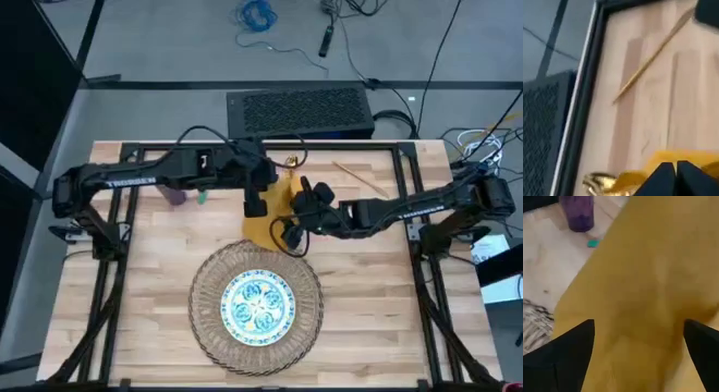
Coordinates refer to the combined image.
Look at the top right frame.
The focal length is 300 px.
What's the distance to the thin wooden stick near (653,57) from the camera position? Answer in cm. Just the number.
48.5

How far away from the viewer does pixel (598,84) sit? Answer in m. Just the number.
0.516

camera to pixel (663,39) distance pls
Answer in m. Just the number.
0.496

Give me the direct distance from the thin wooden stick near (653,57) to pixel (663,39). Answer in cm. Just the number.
3.8

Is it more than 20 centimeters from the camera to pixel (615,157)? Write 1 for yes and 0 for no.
1

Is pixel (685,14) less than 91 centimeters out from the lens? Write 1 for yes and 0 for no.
1

